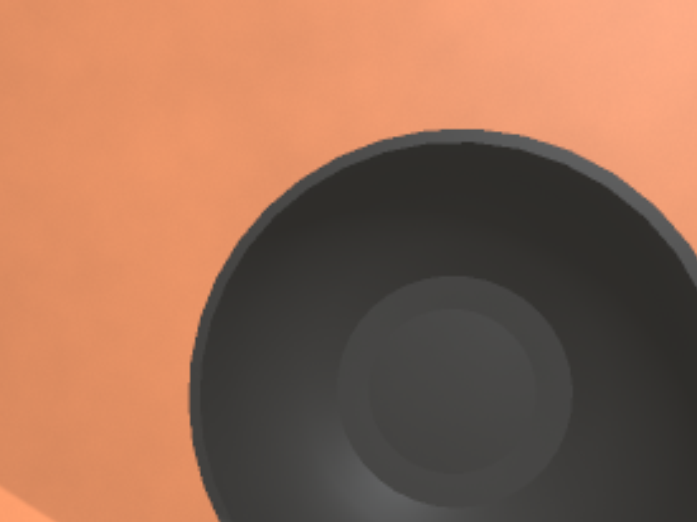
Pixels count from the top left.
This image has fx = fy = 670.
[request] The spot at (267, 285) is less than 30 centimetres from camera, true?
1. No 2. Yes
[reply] 2
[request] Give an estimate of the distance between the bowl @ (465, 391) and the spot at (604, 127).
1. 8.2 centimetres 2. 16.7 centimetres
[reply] 1
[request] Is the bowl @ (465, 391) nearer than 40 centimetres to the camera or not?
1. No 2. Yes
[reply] 2
